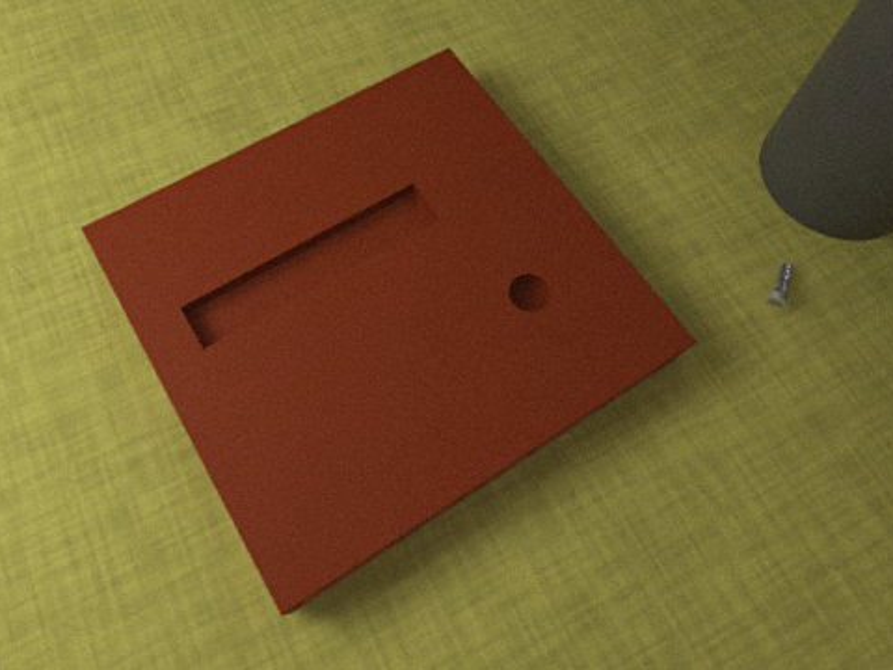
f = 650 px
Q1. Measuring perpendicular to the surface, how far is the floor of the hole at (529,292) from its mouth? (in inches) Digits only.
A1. 0.4

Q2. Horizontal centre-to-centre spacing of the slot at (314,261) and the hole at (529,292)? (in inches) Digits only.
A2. 3.8

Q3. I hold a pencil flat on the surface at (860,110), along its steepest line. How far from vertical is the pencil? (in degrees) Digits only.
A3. 3

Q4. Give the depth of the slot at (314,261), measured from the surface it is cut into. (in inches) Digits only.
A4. 0.3

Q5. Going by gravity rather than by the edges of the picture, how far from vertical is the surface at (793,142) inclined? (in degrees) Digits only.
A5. 4

